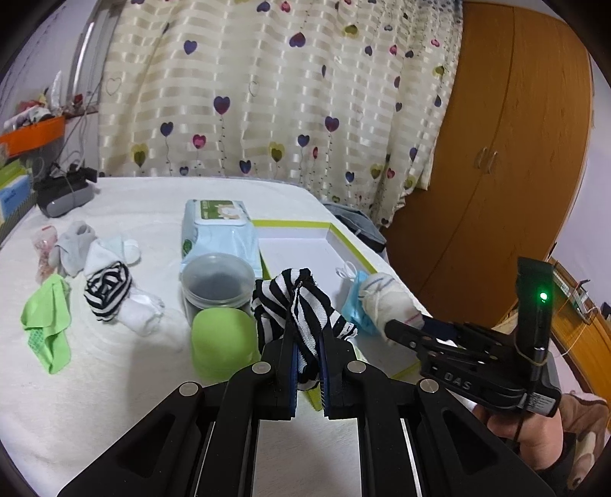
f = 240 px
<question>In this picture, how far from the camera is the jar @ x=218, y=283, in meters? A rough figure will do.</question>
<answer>0.20 m</answer>
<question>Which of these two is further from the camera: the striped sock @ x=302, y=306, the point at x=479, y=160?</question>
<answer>the point at x=479, y=160</answer>
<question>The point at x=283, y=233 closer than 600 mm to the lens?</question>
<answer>yes</answer>
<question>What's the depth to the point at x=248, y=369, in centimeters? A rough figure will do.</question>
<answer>8 cm</answer>
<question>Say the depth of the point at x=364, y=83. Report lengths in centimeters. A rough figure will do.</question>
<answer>70 cm</answer>
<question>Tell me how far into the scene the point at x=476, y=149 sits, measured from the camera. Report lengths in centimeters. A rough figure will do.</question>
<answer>69 cm</answer>
